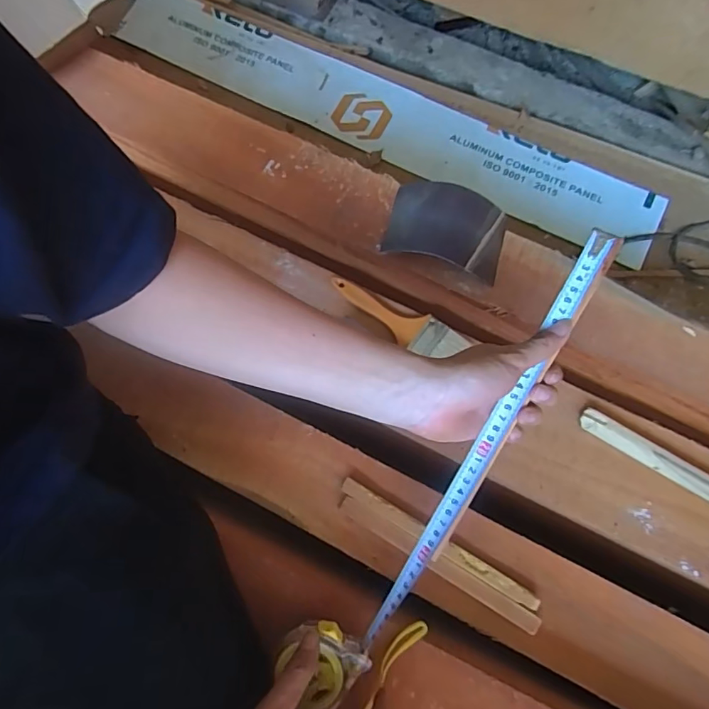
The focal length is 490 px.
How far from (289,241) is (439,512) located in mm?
415

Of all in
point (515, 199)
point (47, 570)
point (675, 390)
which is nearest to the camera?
point (47, 570)

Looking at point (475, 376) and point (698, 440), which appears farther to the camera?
point (698, 440)

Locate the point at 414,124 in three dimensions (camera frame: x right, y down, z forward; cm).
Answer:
(12.1, -47.1, 100.4)

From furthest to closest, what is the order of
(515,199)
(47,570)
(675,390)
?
(515,199), (675,390), (47,570)

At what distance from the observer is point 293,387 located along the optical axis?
0.355 meters

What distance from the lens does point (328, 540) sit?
1.714 feet

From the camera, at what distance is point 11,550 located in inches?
11.96

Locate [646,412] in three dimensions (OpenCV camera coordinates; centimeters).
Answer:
(36.4, 7.1, 62.9)

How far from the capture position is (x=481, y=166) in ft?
3.241

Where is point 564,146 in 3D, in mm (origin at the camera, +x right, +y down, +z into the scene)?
(424, -422, 1004)

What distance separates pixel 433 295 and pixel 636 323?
0.795 feet

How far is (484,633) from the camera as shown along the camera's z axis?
50.7cm

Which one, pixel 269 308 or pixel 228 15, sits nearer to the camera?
pixel 269 308

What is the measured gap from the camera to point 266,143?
64.0 centimetres

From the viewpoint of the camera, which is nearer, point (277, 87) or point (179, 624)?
point (179, 624)

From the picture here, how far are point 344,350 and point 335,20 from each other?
104.6 cm

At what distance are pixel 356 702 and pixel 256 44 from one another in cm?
114.5

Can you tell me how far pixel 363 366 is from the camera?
348 millimetres

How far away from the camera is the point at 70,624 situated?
0.315m

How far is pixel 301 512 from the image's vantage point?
527mm

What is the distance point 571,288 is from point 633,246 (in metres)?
0.656

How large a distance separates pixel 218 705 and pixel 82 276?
298 millimetres
